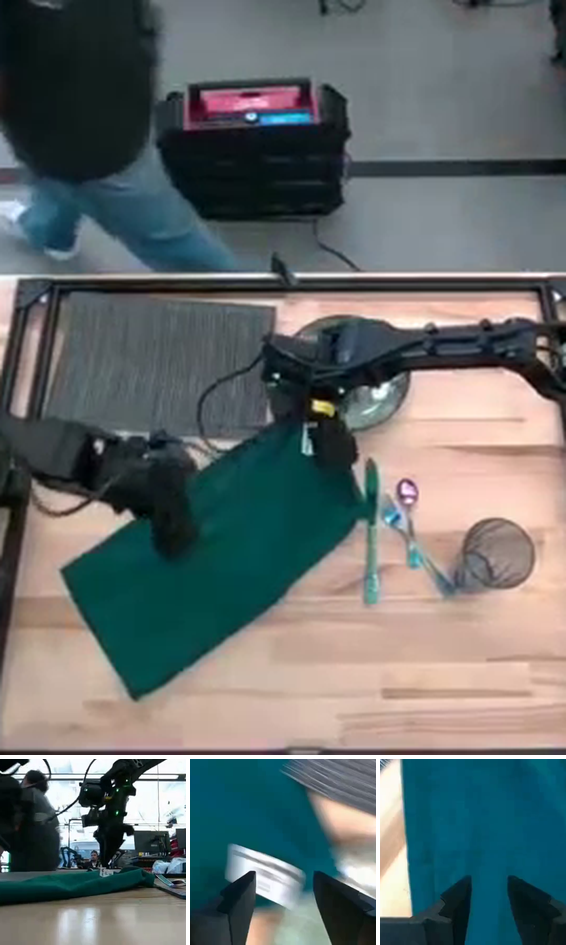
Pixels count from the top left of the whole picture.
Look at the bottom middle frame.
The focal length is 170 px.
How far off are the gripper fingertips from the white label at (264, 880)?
Around 5.9 cm to the white label at (264, 880).
